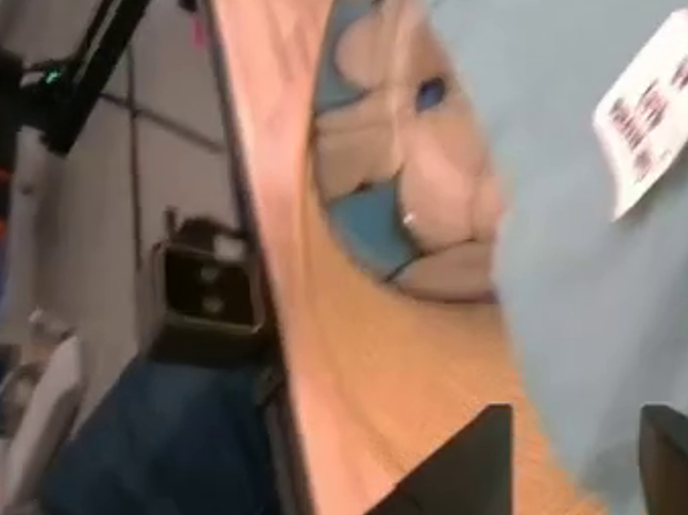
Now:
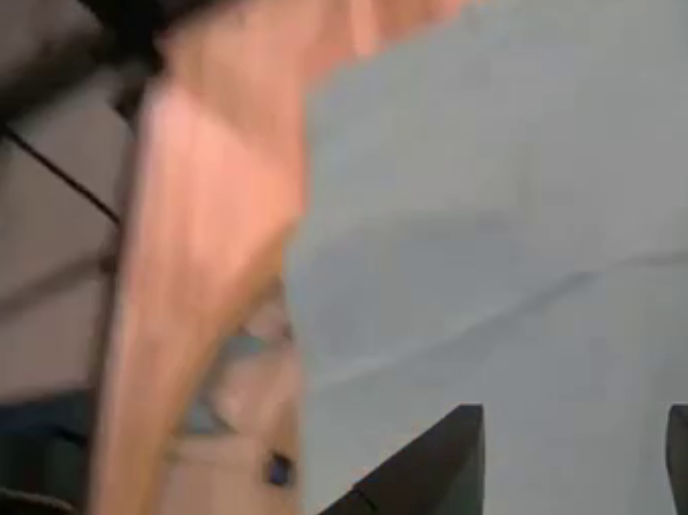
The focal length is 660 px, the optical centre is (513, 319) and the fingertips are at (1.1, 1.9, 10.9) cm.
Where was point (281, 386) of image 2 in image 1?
[404, 23]
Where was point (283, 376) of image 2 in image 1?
[403, 14]
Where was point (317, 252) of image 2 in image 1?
out of view
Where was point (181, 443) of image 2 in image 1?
[321, 117]
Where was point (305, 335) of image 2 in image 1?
out of view
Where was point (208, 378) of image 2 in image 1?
[326, 55]
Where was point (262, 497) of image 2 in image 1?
[421, 129]
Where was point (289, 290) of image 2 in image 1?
out of view
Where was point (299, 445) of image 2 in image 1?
[442, 55]
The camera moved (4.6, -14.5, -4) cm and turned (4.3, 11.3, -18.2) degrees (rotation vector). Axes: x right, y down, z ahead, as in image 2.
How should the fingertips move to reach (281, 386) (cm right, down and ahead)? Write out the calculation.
Match in image 1: (404, 23)
Lens distortion: small
Corrected for the turn = (404, 23) rotated by (-4.3, -11.3, 18.2) degrees = (366, 30)
Shift in y = 30 - 386 = -356 px
Pixels from centre = 30 - 319 = -289 px
Depth = (focal length * move down - pixels from centre * move ahead) / shift = (660 * (-14.5) - (-289) * (-4)) / (-356) = (-9570 - 1156) / (-356) = -10726 / (-356) = 30.1 cm
Right of the camera = (x - centre x) * depth / focal length = (281 - 513) * 30.1 / 660 = -10.6 cm
Down from the camera = (y - centre y) * depth / focal length = (386 - 319) * 30.1 / 660 = 3.1 cm
Offset = (right, down, depth) - fingertips = (-10.6, 3.1, 30.1) - (1.1, 1.9, 10.9) = (-11.7, 1.2, 19.2) cm
Between the fingers? no
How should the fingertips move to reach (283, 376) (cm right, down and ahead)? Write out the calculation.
Match in image 1: (403, 14)
Lens distortion: small
Corrected for the turn = (403, 14) rotated by (-4.3, -11.3, 18.2) degrees = (368, 22)
Shift in y = 22 - 376 = -354 px
Pixels from centre = 22 - 319 = -297 px
Depth = (focal length * move down - pixels from centre * move ahead) / shift = (660 * (-14.5) - (-297) * (-4)) / (-354) = (-9570 - 1188) / (-354) = -10758 / (-354) = 30.4 cm
Right of the camera = (x - centre x) * depth / focal length = (283 - 513) * 30.4 / 660 = -10.6 cm
Down from the camera = (y - centre y) * depth / focal length = (376 - 319) * 30.4 / 660 = 2.6 cm
Offset = (right, down, depth) - fingertips = (-10.6, 2.6, 30.4) - (1.1, 1.9, 10.9) = (-11.7, 0.7, 19.5) cm
Between the fingers? no
